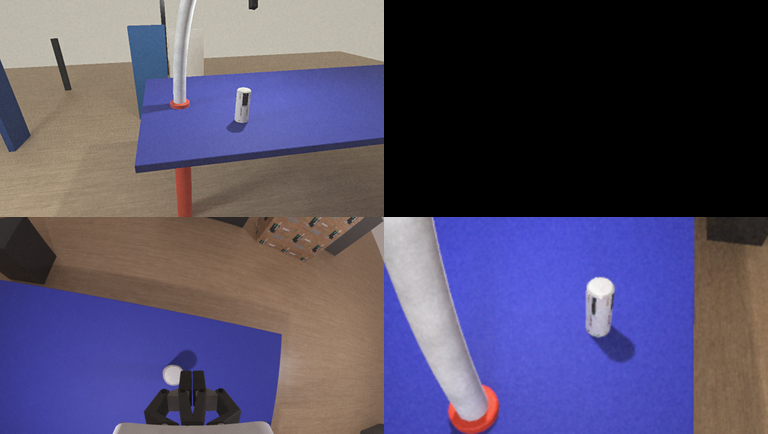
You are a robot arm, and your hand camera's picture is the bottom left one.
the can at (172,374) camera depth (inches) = 17.5
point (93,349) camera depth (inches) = 21.5
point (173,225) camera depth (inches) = 61.6
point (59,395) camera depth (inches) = 19.2
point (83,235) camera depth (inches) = 54.9
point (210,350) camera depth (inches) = 24.1
